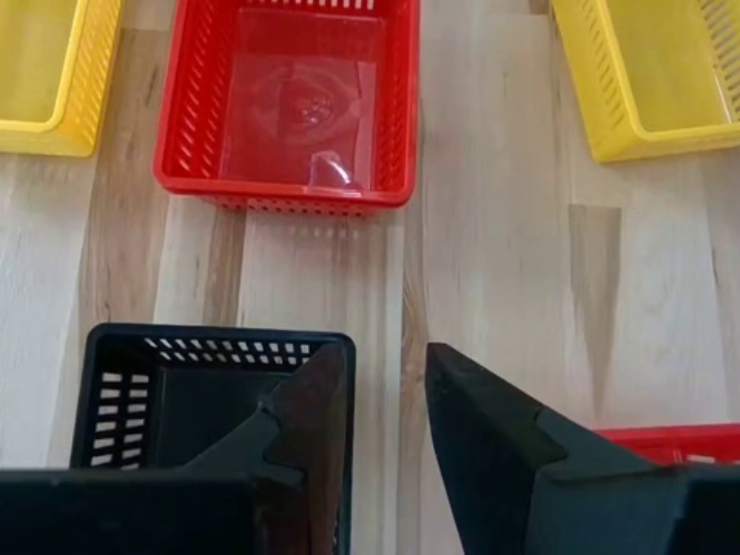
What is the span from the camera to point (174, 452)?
0.247 metres

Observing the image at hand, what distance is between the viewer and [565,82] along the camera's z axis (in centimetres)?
31.6

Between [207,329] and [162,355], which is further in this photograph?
[162,355]

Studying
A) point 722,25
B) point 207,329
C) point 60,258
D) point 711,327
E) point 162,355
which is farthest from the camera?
point 722,25

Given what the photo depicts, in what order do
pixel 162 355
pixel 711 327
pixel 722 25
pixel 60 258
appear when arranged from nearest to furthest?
pixel 162 355
pixel 60 258
pixel 711 327
pixel 722 25

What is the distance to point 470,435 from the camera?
0.259 ft

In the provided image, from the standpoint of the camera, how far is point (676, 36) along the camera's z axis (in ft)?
1.084

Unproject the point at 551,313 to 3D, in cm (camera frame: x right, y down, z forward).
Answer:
(10.0, 2.0, 28.1)

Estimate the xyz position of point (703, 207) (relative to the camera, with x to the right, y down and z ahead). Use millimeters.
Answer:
(198, -42, 304)

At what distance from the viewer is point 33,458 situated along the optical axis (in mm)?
241

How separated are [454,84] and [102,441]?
0.276 m

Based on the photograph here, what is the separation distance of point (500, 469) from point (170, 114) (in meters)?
0.211

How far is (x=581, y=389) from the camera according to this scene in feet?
0.895

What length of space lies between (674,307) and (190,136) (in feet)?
0.911

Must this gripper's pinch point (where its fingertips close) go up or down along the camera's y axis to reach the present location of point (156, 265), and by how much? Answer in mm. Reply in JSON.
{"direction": "up", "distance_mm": 26}

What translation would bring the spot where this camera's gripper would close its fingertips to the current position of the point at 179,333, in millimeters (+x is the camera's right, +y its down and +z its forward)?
(-88, 4, 103)

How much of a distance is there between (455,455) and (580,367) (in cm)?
21.5

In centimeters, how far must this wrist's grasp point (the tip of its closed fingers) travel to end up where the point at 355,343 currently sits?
16.0

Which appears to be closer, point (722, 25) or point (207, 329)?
point (207, 329)

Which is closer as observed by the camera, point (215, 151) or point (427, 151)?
point (215, 151)

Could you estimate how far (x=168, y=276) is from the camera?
26.8 centimetres

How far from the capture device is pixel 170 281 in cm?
26.7

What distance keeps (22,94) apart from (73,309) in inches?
5.30

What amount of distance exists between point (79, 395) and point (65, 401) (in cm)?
6.4

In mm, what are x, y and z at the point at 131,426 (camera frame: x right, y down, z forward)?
(-116, 72, 235)

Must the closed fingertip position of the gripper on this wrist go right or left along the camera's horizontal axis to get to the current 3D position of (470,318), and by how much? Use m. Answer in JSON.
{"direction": "right", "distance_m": 0.050}

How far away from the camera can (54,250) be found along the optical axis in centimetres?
26.6
